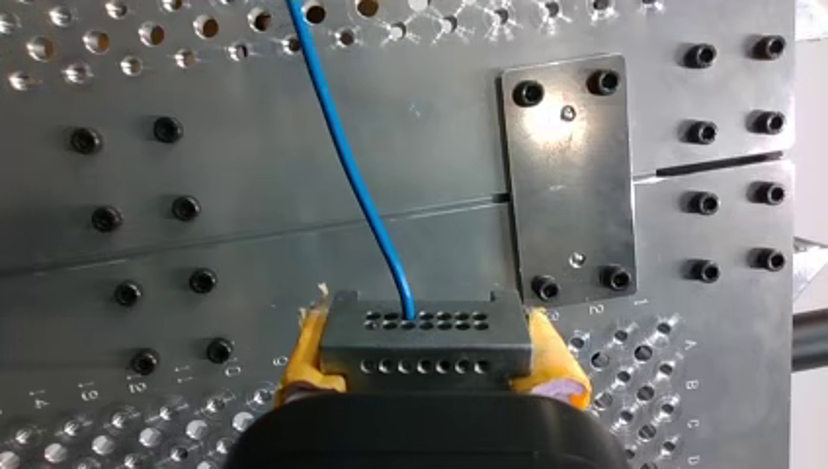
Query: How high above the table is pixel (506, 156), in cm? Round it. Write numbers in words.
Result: Zero centimetres.
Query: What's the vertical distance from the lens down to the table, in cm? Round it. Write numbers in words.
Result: Twenty-four centimetres.
